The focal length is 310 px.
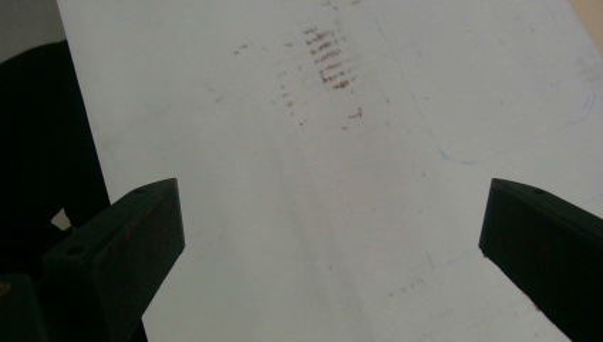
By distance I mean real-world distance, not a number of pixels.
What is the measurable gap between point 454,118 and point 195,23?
275 millimetres

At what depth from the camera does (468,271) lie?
10.86 inches

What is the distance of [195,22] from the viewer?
31.2 centimetres

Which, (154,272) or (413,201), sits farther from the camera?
(413,201)

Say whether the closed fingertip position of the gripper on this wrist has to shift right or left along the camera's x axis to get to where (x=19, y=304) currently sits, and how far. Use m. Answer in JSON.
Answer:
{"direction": "left", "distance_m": 0.053}

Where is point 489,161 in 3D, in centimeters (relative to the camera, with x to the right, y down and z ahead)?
(18.1, -0.8, 29.5)

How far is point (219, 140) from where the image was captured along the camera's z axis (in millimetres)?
291

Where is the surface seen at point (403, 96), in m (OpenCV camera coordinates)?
(0.101, -0.073, 0.304)

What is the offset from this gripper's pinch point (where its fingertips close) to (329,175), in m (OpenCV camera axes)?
(0.017, -0.002, 0.176)

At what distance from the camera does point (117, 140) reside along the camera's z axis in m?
0.289

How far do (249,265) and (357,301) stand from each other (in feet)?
0.326

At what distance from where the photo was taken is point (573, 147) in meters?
0.300

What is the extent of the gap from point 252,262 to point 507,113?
0.935 feet

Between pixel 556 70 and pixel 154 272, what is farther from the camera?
pixel 556 70

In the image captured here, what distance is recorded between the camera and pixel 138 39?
30.7 centimetres

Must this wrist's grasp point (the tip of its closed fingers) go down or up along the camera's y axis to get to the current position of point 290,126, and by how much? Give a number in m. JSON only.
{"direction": "up", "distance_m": 0.049}

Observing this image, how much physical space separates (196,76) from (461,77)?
26.3cm

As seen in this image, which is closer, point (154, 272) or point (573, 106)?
point (154, 272)

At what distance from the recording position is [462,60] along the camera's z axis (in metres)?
0.313

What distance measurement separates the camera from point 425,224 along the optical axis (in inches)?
11.12

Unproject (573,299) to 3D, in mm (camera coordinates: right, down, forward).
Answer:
(59, 28, 66)

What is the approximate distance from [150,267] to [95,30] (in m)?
0.331

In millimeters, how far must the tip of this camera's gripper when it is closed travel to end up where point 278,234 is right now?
175

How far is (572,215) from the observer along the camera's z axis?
0.228 feet

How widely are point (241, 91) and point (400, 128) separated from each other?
6.22 inches
